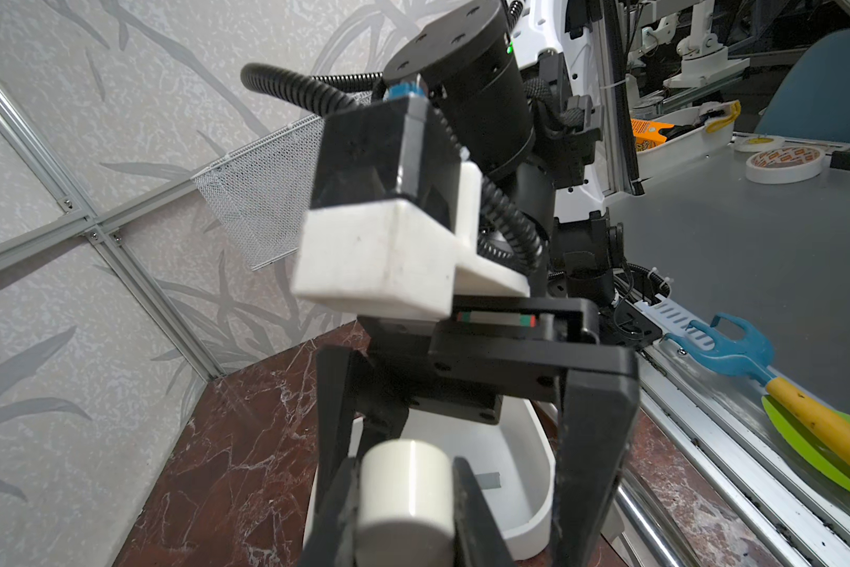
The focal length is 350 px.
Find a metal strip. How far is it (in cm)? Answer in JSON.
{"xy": [814, 553], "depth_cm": 25.6}
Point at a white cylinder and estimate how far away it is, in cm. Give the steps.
Location: (405, 535)
Opposite edges: (358, 512), (453, 519)
Size in pixels = sqrt((453 - 358)**2 + (519 - 512)**2) = 95 px
Physical size ~ 1.9 cm
Depth = focal length * physical size / size in pixels = 350 * 1.9 / 95 = 7.0 cm
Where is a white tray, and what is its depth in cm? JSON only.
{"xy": [506, 448], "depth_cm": 40.3}
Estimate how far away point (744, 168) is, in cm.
67.0
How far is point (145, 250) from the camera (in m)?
0.731
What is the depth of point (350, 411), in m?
0.146
